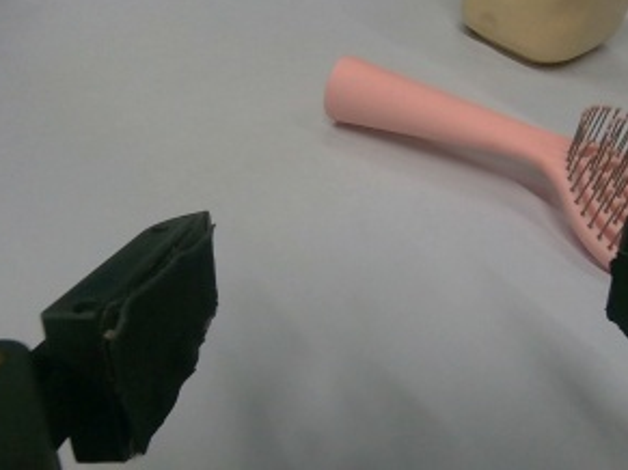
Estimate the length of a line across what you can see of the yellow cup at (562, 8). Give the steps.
Physical size ≈ 9.5 cm
Opposite edges: (462, 8), (626, 8)
Size in pixels = 626 − 462 = 164 px
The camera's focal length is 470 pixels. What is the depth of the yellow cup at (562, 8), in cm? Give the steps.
Distance = focal length × physical size ÷ size in pixels = 470 × 9.5 ÷ 164 = 27.2 cm
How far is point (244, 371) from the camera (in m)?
0.138
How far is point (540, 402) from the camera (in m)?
0.137
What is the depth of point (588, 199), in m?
0.180
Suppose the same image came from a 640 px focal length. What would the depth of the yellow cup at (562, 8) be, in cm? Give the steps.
Distance = focal length × physical size ÷ size in pixels = 640 × 9.5 ÷ 164 = 37.1 cm
